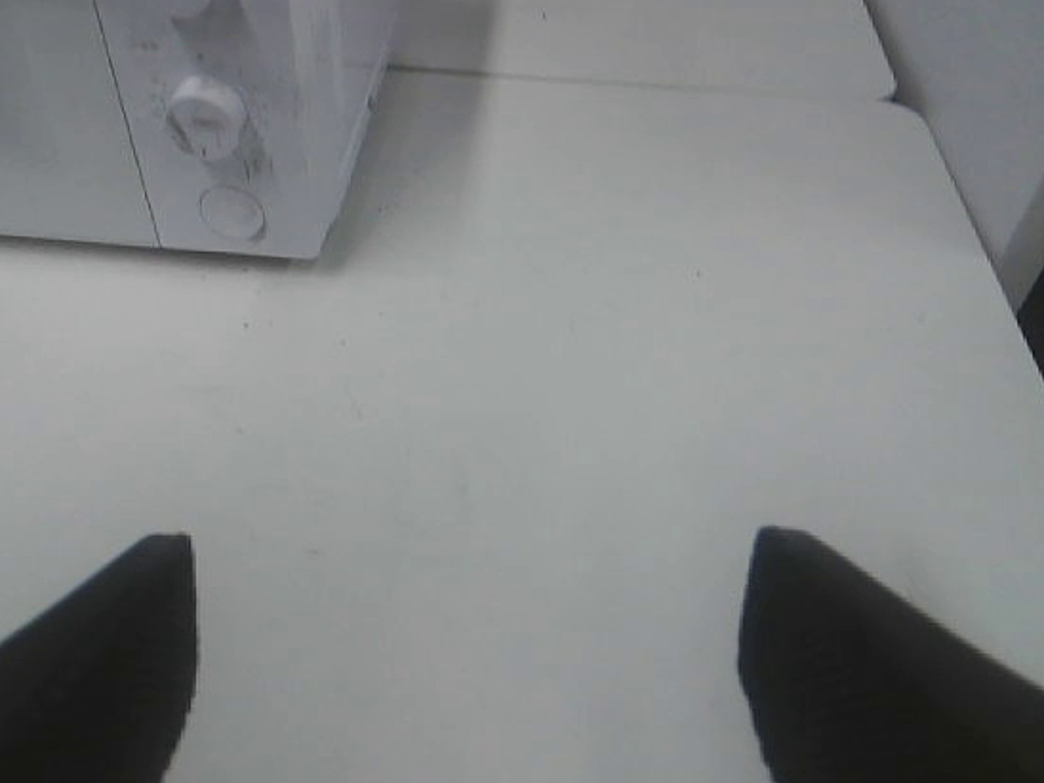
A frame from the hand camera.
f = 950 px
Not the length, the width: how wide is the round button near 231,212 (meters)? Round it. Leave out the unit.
0.04
